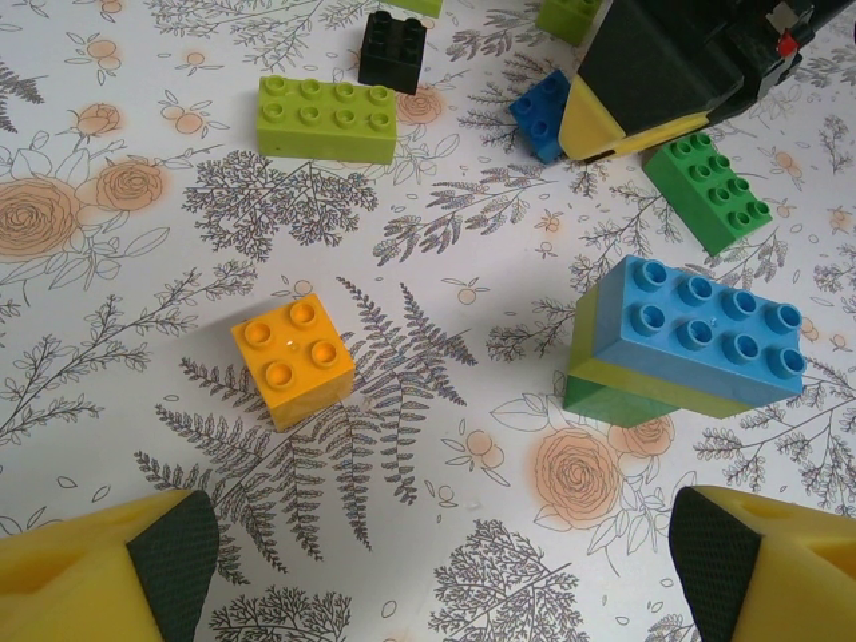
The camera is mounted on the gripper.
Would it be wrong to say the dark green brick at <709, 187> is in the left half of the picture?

yes

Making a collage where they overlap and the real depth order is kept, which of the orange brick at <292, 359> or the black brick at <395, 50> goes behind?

the black brick

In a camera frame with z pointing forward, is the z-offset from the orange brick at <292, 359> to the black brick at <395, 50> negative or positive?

positive

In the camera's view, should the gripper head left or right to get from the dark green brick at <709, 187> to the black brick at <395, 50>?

left

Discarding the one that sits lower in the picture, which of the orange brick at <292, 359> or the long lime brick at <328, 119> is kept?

the long lime brick

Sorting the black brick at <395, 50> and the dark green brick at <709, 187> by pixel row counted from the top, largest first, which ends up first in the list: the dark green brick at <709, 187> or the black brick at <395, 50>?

the dark green brick

